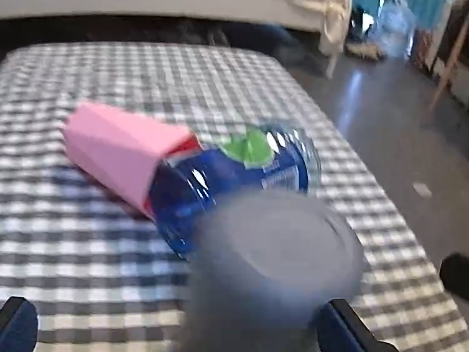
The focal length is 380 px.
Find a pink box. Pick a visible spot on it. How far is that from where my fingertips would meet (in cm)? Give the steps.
Where the fingertips would meet: at (177, 296), depth: about 13.1 cm
Pink box: at (129, 152), depth: about 24.5 cm
Forward = object depth - fingertip depth = 24.5 - 13.1 = 11.4 cm
Right of the fingertips: about -3.1 cm
Down from the fingertips: about -6.4 cm
Straight-line distance = sqrt(forward^2 + right^2 + down^2) = sqrt(11.4^2 + (-3.1)^2 + (-6.4)^2) = 13.4 cm
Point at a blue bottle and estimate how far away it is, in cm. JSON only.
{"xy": [235, 176], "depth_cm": 22.2}
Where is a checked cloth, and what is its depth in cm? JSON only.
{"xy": [79, 245], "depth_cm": 24.9}
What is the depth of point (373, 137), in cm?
146.3
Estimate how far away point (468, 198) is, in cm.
123.0
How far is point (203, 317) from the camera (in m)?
0.14
